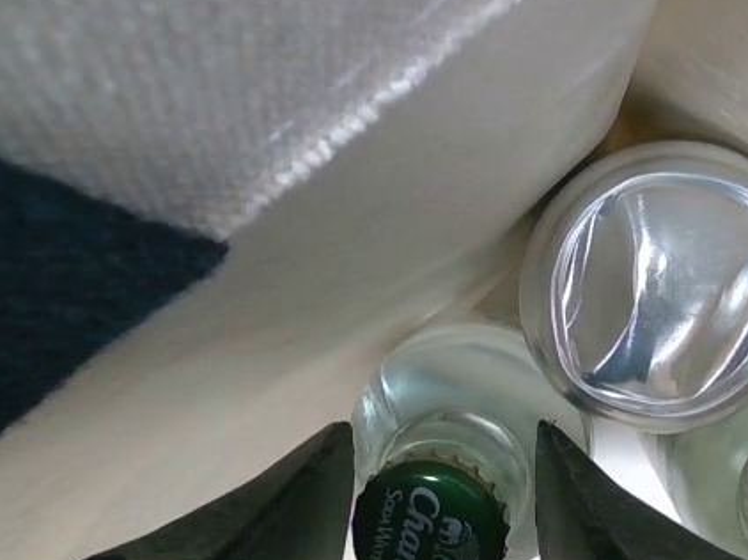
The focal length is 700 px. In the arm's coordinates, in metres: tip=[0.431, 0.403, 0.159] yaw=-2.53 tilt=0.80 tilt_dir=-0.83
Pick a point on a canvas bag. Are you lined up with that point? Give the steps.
Canvas bag: pixel (240, 91)
Going straight down, the gripper lands at: (440, 439)
Gap right in the picture ≈ 0.008 m (as if seen from straight overhead; perspective puts the point's pixel left of the landing spot)
Gap up in the picture ≈ 0.041 m
Picture right, in the arm's axes = (cos(yaw), sin(yaw)) = (cos(-2.53), sin(-2.53)) = (-0.819, -0.574)
Picture up, in the arm's axes = (-sin(yaw), cos(yaw)) = (0.574, -0.819)
Move = gap right × picture right + gap up × picture up = 0.008 × (-0.819, -0.574) + 0.041 × (0.574, -0.819) = (0.017, -0.038) m
New position = tip + move = (0.431, 0.403) + (0.017, -0.038) = (0.448, 0.365) m
Distance to move = √(0.017² + (-0.038)²) = 0.042 m
Lined up (within 0.02 m)? 0.042 ≥ 0.02, so no
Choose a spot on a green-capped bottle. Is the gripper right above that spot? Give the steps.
Green-capped bottle: pixel (428, 537)
Going straight down, the gripper lands at: (440, 439)
Gap right in the picture ≈ 0.003 m
Gap up in the picture ≈ -0.011 m
Picture right, in the arm's axes = (cos(yaw), sin(yaw)) = (cos(-2.53), sin(-2.53)) = (-0.819, -0.574)
Picture up, in the arm's axes = (-sin(yaw), cos(yaw)) = (0.574, -0.819)
Move = gap right × picture right + gap up × picture up = 0.003 × (-0.819, -0.574) + (-0.011) × (0.574, -0.819) = (-0.009, 0.007) m
New position = tip + move = (0.431, 0.403) + (-0.009, 0.007) = (0.422, 0.410) m
Distance to move = √((-0.009)² + 0.007²) = 0.011 m
Lined up (within 0.02 m)? 0.011 < 0.02, so yes
